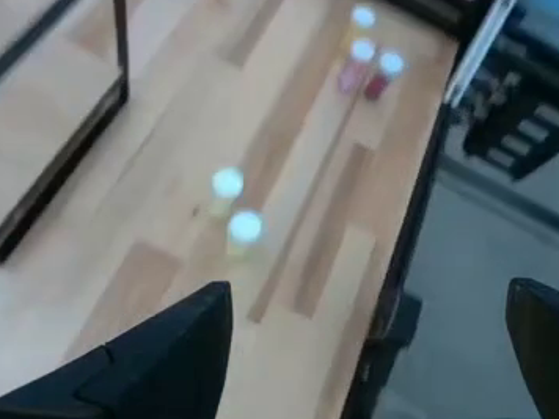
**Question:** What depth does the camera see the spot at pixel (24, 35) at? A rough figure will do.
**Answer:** 32 cm

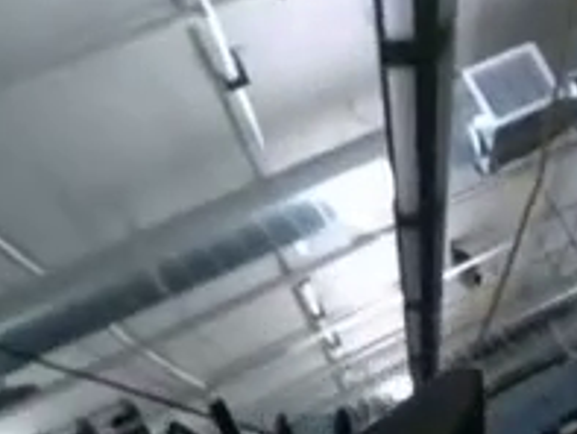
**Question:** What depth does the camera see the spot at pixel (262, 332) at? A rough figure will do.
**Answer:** 416 cm

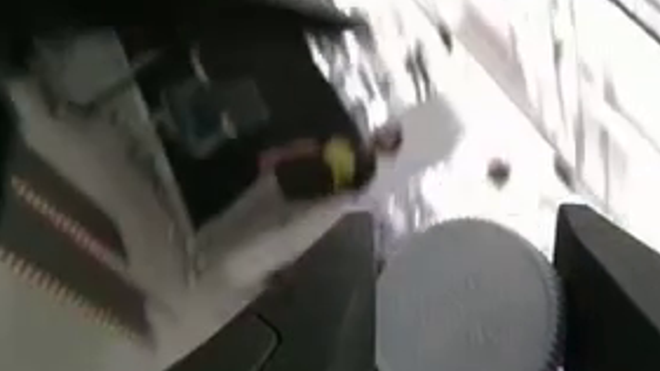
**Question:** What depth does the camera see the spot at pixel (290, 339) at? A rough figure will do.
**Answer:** 7 cm

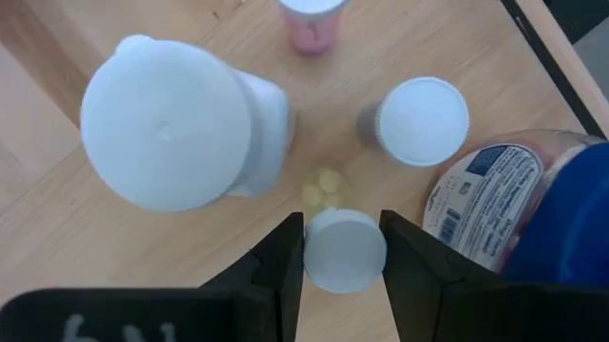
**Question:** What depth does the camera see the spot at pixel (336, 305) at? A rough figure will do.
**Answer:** 17 cm

